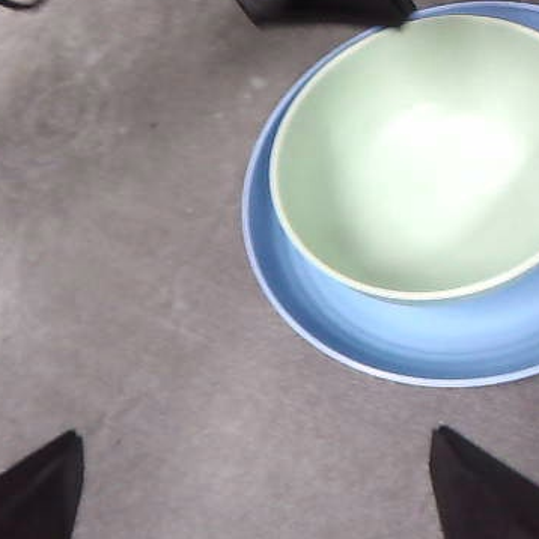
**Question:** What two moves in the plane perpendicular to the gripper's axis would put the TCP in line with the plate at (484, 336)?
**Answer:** right: 4.0 inches, then down: 2.3 inches

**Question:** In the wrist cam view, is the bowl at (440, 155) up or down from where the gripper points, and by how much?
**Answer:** up: 0.4 inches

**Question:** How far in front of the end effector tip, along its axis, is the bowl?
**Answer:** 9.5 inches

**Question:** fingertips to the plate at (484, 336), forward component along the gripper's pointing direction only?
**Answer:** 6.8 inches

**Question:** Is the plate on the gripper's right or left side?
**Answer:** right

